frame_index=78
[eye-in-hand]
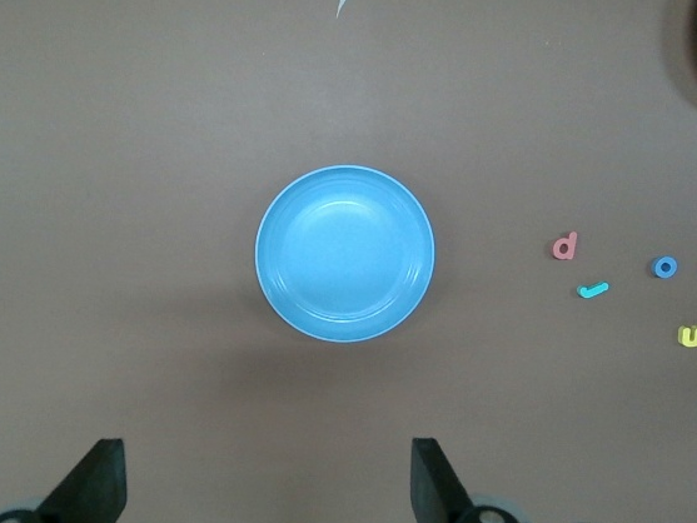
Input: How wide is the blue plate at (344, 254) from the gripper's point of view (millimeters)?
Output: 197 millimetres
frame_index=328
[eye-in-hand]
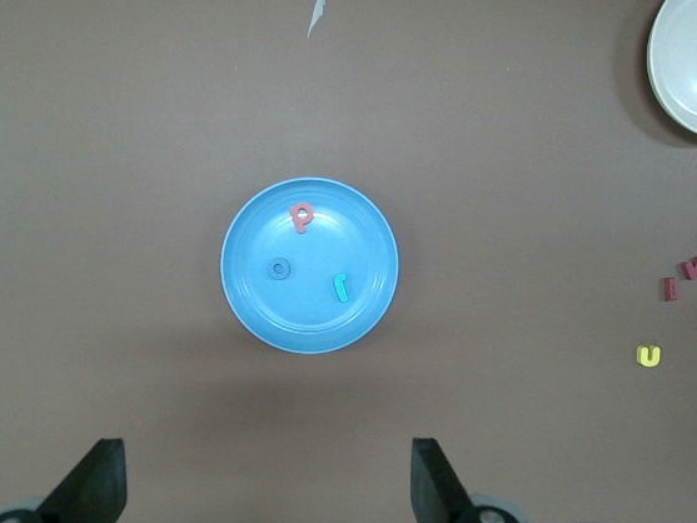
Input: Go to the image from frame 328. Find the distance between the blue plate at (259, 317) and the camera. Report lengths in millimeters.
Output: 551 millimetres
